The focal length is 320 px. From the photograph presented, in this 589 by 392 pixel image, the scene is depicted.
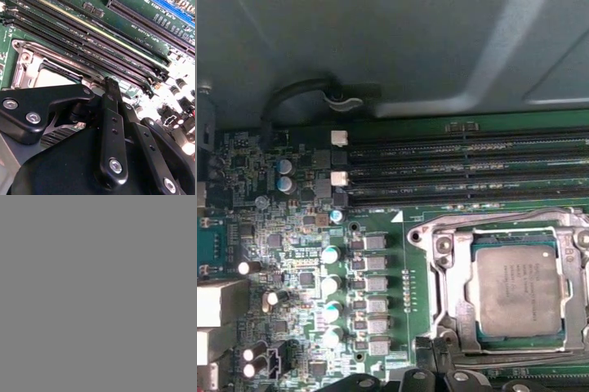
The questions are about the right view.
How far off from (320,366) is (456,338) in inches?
2.78

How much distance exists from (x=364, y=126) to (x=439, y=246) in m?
0.074

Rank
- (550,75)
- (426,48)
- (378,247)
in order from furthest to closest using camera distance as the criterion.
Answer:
(378,247) > (550,75) > (426,48)

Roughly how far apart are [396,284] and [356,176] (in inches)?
2.36

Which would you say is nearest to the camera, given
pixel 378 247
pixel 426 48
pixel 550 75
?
pixel 426 48

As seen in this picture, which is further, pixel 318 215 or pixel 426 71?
pixel 318 215

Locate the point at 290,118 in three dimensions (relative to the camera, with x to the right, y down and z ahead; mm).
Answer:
(-54, -41, 166)

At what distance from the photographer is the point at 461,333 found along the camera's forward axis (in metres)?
0.156

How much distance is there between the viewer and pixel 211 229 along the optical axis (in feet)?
0.543

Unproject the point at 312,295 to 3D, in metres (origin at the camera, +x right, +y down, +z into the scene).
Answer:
(-0.042, 0.052, 0.165)

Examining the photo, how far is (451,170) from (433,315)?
0.242 ft

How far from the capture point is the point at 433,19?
0.102 m

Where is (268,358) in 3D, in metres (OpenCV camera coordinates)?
(-0.059, 0.078, 0.149)

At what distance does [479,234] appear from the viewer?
16.4 cm

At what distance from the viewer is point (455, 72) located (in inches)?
5.39

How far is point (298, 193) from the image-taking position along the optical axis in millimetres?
170

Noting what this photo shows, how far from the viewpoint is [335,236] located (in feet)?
0.551

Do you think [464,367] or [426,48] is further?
[464,367]

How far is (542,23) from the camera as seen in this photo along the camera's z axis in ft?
0.341

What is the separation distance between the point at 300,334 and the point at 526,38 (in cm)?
16.4

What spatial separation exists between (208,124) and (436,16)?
10.2 centimetres

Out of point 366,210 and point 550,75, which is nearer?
point 550,75

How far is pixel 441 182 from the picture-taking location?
6.66 inches
